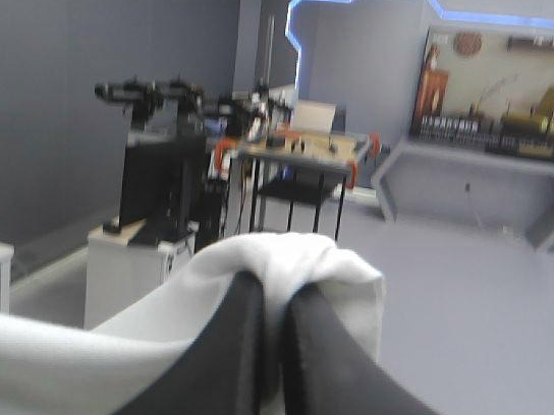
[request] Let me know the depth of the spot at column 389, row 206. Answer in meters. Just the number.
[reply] 4.898
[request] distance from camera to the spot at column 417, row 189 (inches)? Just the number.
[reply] 197.2
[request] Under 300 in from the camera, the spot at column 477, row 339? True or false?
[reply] True.
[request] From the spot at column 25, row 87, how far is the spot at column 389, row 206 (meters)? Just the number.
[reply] 3.346
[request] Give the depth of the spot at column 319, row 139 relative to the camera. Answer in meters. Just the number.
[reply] 3.048
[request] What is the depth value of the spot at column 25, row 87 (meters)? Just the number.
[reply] 2.745
